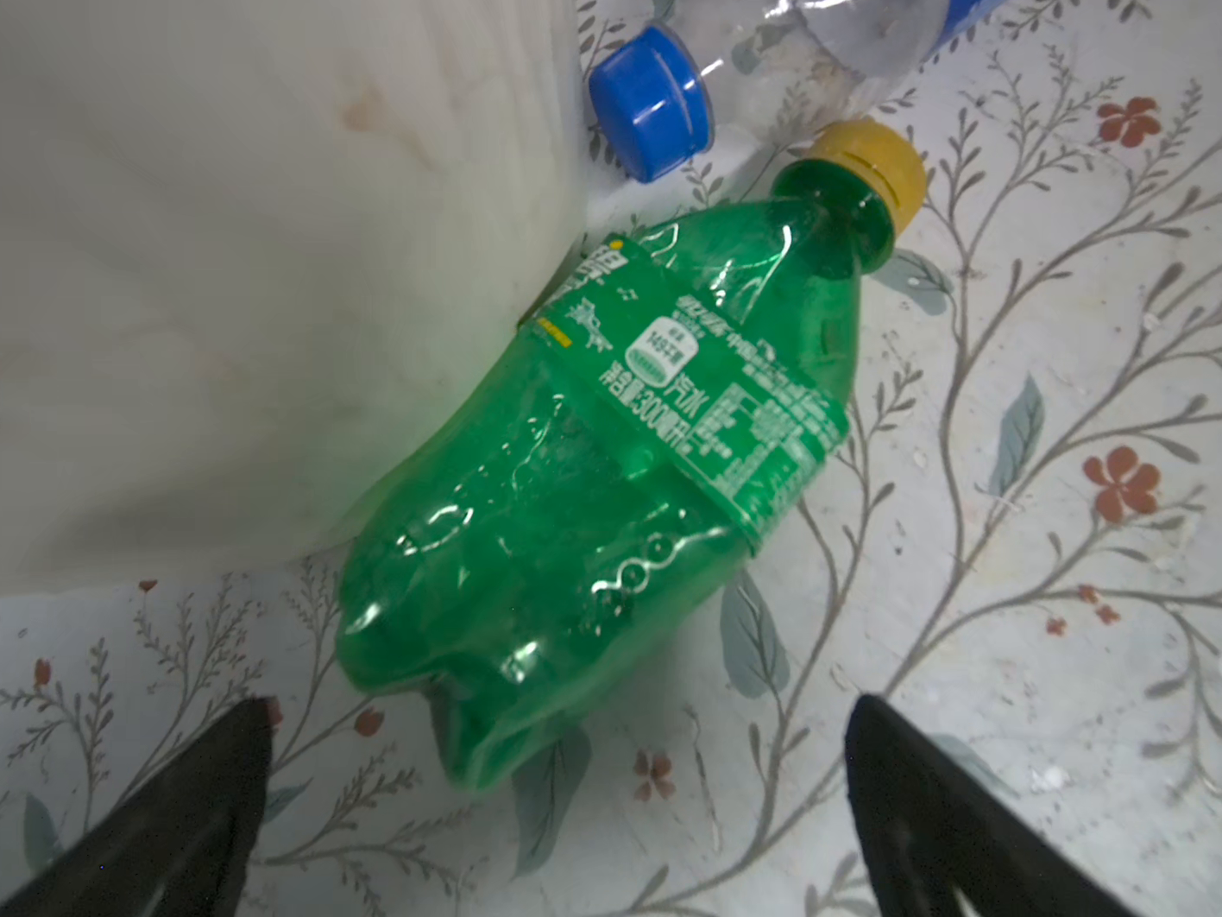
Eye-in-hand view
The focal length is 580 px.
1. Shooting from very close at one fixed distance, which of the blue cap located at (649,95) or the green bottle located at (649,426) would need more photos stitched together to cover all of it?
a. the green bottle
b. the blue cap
a. the green bottle
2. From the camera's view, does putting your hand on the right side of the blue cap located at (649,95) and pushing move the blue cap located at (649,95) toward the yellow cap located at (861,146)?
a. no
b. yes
a. no
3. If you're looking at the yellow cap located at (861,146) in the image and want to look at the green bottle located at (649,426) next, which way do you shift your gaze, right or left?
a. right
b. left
b. left
